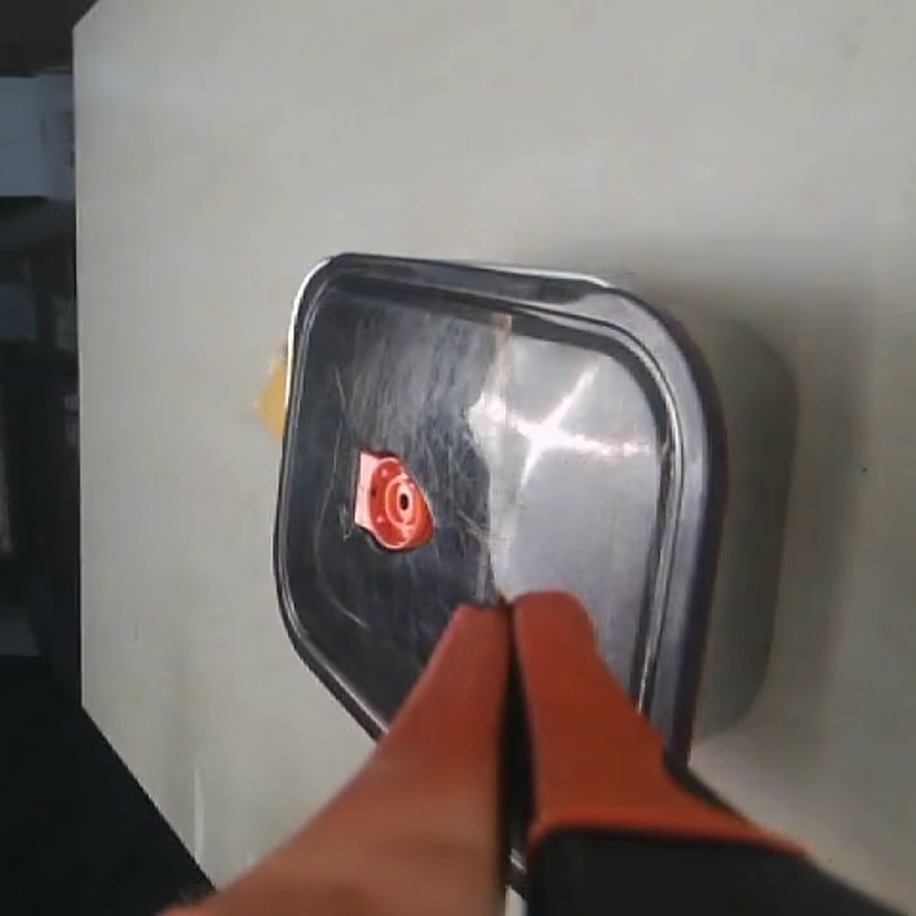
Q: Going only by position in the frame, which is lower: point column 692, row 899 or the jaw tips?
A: point column 692, row 899
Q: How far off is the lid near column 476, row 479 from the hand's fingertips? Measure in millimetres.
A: 157
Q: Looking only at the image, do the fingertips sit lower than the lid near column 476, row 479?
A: yes
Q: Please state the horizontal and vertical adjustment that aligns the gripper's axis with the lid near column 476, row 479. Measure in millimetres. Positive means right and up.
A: (-10, -40)
